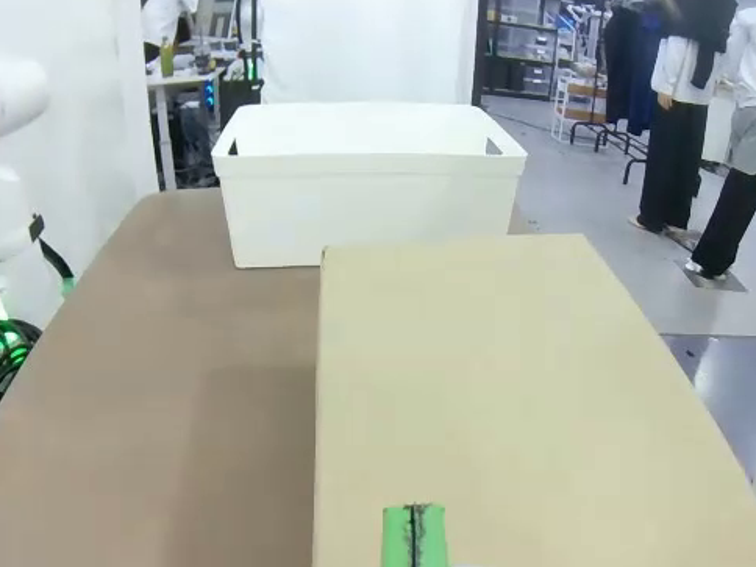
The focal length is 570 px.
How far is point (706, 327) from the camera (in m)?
2.098
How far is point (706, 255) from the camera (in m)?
2.389
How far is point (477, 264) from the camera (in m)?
0.376
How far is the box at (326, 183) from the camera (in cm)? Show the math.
True size: about 32.8 cm
Edges: (222, 188), (519, 175)
Size in the image = sqrt((519 - 222)^2 + (188 - 175)^2) = 297 px
Depth = focal length * true size / size in the image = 570 * 32.8 / 297 = 62.9 cm
